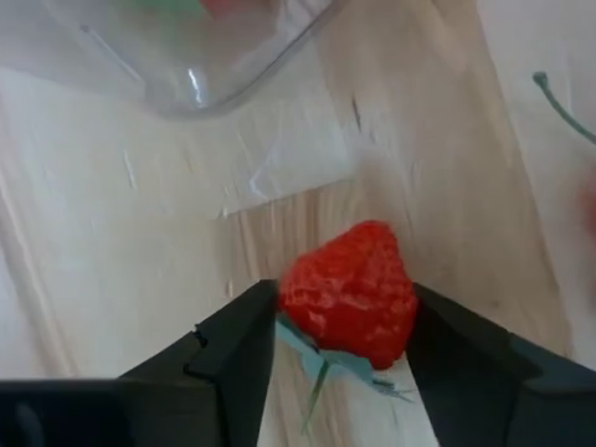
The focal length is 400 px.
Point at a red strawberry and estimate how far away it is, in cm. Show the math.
Position in the image: (347, 296)
Edges: (323, 247), (390, 364)
Size in the image = sqrt((390 - 323)^2 + (364 - 247)^2) = 135 px
Physical size: about 3.0 cm
Depth = focal length * physical size / size in the image = 400 * 3.0 / 135 = 8.9 cm
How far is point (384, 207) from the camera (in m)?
0.107
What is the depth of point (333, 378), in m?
0.110
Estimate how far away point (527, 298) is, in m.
0.107
